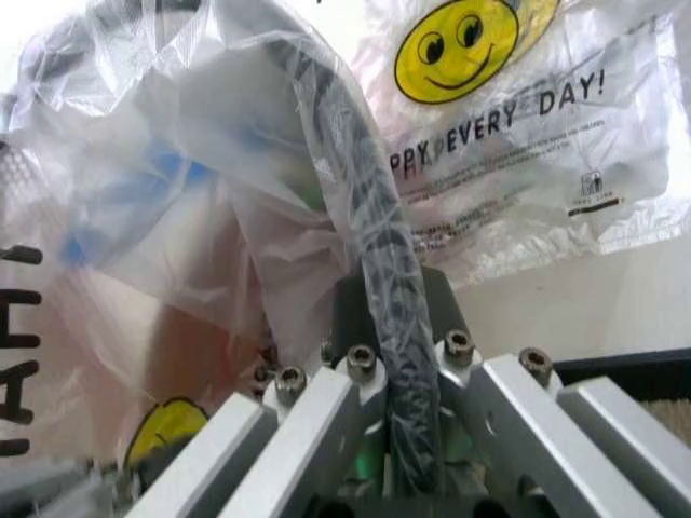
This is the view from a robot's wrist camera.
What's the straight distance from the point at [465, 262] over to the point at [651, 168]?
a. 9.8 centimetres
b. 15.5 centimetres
b
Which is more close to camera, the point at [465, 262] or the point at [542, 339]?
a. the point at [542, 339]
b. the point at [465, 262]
b
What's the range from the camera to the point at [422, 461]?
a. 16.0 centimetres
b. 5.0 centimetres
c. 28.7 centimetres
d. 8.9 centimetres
d
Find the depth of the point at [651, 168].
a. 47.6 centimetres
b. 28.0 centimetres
b
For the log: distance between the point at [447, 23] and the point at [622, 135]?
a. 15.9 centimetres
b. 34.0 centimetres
a
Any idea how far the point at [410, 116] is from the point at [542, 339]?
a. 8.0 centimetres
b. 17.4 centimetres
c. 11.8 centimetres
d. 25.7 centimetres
d
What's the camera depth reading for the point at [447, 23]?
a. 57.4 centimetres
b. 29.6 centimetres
b
